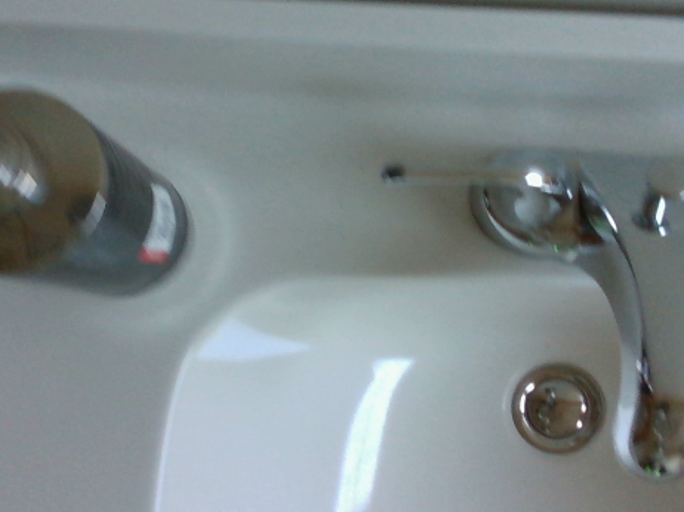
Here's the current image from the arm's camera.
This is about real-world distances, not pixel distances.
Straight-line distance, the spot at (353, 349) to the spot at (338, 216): 8.9 centimetres.
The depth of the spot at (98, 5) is 36.6 centimetres.
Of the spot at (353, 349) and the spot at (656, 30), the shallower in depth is the spot at (656, 30).
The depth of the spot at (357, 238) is 41.2 centimetres.
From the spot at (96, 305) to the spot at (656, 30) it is 26.6 centimetres.
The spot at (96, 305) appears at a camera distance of 41.2 centimetres.
